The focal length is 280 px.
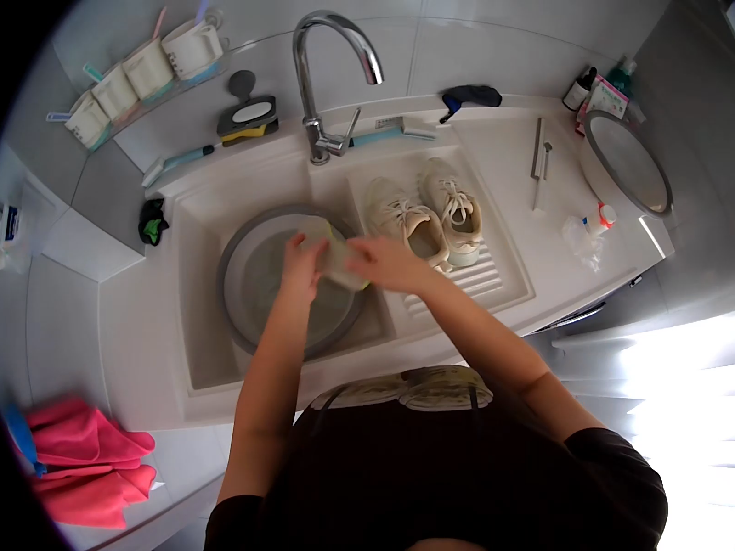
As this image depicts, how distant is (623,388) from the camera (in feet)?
2.540

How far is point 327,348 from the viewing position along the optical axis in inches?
24.44

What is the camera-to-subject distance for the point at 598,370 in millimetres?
905

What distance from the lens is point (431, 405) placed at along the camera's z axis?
0.708 ft

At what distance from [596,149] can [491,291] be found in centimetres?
46.5

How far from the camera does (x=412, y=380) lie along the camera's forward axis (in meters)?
0.249

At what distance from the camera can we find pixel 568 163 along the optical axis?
0.604 meters

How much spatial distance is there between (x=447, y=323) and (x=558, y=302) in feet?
1.172

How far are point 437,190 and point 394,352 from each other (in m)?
0.329

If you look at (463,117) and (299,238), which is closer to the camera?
(299,238)

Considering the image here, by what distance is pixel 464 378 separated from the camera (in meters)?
0.238

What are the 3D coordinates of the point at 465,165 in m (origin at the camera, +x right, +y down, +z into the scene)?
(0.226, -0.265, 0.608)

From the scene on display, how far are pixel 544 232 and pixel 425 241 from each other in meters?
0.281

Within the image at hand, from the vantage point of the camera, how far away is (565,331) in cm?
131.5

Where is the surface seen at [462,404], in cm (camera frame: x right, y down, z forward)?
(7.7, 11.0, 21.1)

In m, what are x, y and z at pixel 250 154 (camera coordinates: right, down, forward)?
(-0.291, -0.288, 0.597)

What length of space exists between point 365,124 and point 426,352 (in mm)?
533

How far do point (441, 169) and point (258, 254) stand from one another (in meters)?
0.510

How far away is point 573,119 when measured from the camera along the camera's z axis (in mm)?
654
